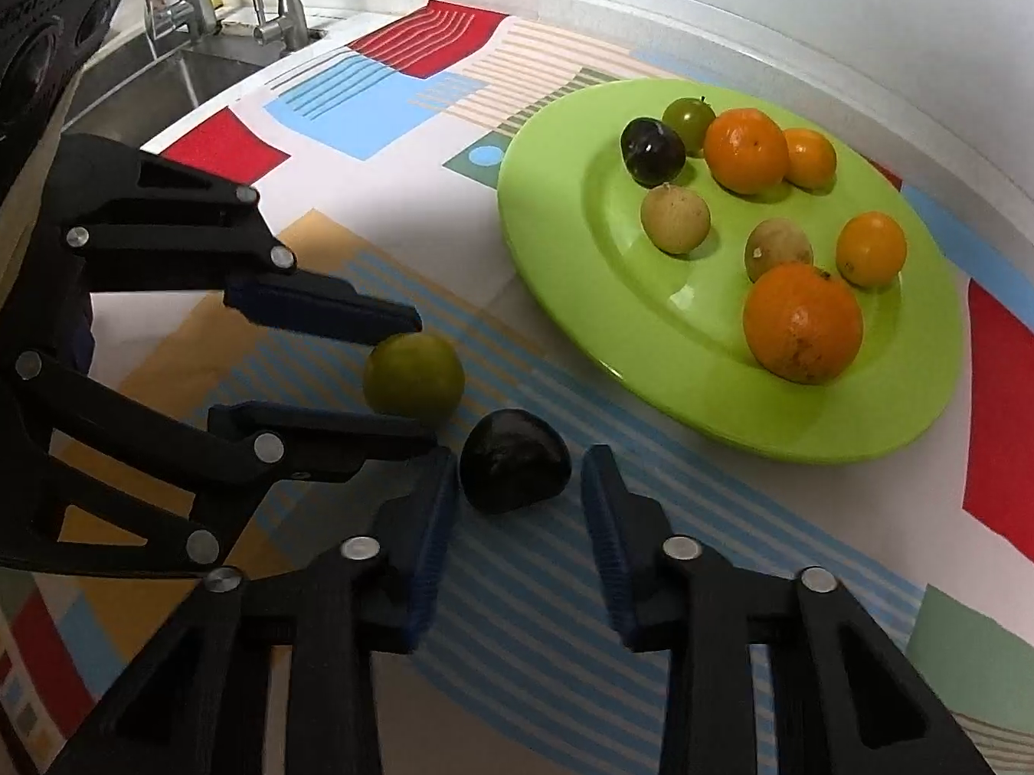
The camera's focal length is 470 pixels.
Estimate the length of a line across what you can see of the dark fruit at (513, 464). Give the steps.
Actual span ≈ 2.6 cm
Opposite edges: (494, 411), (529, 506)
Apparent span = √((529 − 494)² + (506 − 411)²) = 101 px
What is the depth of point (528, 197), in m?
0.172
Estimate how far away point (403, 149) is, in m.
0.217
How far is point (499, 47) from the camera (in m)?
0.285
